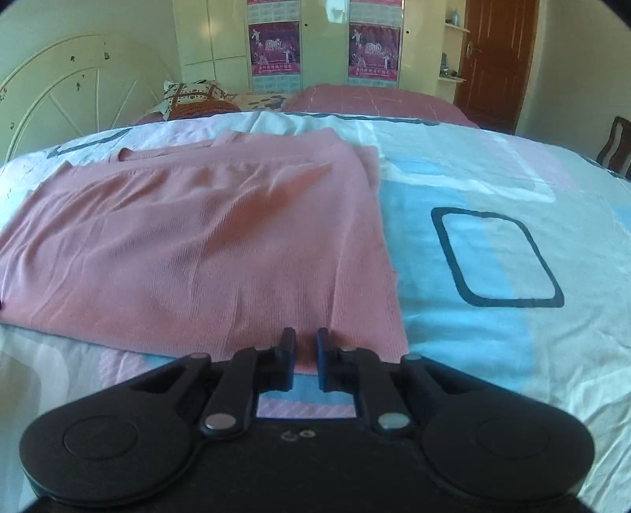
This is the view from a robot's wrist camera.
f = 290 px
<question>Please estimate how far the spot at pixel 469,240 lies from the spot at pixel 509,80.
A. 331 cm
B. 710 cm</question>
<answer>A</answer>
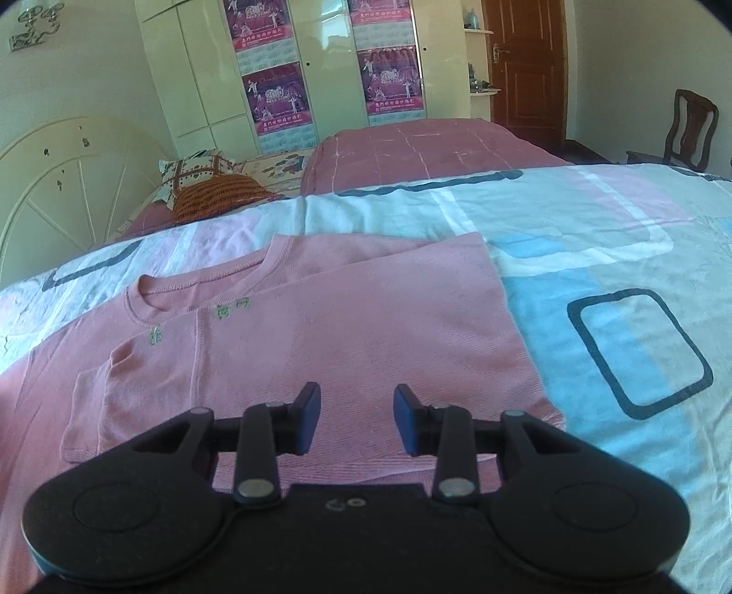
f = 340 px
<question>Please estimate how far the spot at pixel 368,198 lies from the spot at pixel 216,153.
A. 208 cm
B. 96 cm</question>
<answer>A</answer>
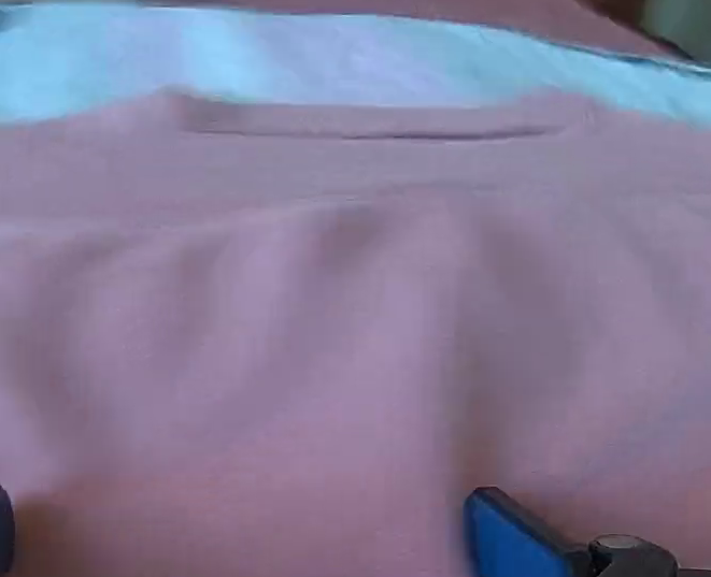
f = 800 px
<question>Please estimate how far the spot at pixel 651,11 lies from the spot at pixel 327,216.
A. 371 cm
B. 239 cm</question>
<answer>A</answer>
